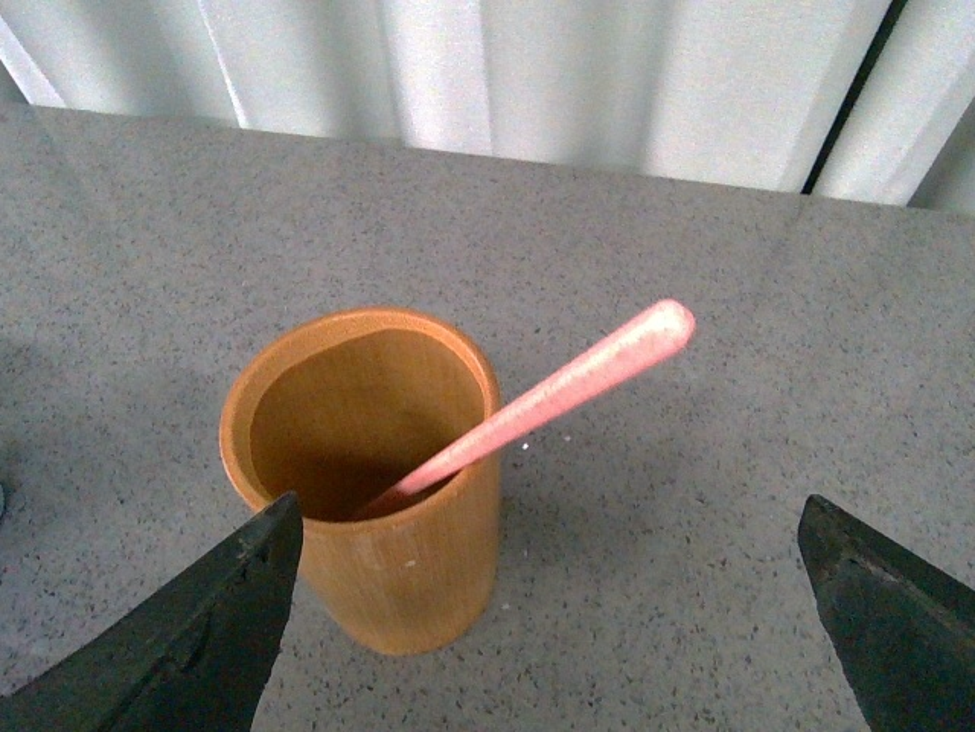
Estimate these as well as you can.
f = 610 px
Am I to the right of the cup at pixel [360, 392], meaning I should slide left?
yes

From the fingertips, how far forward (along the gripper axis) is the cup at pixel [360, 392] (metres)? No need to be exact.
0.11 m

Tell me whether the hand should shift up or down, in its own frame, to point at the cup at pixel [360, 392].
down

